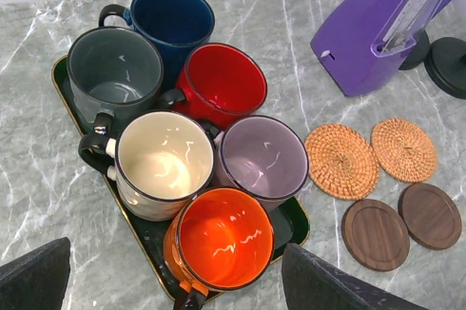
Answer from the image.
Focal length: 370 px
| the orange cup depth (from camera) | 39.3 cm |
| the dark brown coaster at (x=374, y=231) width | 8.9 cm |
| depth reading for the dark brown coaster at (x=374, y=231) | 44.8 cm |
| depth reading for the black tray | 43.0 cm |
